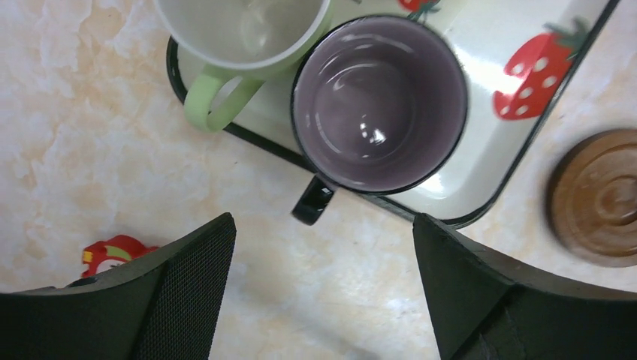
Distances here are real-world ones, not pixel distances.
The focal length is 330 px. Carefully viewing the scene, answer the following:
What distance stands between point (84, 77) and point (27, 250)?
161 mm

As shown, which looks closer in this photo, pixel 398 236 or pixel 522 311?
pixel 522 311

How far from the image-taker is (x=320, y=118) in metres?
0.241

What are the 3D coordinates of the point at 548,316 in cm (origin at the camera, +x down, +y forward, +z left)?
(2.6, 6.0, -4.2)

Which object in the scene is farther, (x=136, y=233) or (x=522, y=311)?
(x=136, y=233)

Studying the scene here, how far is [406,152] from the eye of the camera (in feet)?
0.725

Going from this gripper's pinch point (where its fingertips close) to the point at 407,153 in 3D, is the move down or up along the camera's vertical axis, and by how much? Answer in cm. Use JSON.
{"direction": "up", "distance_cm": 3.7}

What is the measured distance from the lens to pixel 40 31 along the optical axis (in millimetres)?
247

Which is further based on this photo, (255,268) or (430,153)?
(255,268)

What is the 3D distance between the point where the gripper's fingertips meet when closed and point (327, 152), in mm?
82

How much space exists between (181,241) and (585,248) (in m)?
0.295

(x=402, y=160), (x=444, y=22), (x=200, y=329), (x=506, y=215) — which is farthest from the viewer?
(x=506, y=215)

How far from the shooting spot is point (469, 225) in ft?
0.866

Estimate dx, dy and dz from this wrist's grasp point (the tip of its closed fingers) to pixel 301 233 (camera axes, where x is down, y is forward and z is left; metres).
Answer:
(0.025, 0.120, 0.018)

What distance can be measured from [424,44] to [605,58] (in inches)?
6.82

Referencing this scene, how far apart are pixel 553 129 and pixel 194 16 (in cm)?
26.1

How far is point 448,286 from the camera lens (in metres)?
0.107

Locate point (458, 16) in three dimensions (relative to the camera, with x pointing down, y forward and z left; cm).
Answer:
(-11.9, 23.3, -9.8)

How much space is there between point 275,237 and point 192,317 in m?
0.171

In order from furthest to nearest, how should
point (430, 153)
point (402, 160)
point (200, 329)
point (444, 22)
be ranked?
point (444, 22) → point (402, 160) → point (430, 153) → point (200, 329)

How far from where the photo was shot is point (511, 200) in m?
0.259

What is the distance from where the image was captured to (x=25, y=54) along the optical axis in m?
0.251

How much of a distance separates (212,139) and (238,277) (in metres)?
0.118

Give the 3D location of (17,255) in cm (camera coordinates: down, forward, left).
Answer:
(6.6, 28.2, 26.9)

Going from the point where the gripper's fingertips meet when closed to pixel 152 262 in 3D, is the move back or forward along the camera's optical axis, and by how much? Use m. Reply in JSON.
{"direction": "back", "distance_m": 0.060}

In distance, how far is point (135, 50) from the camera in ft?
0.811

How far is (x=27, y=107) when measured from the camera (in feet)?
0.848
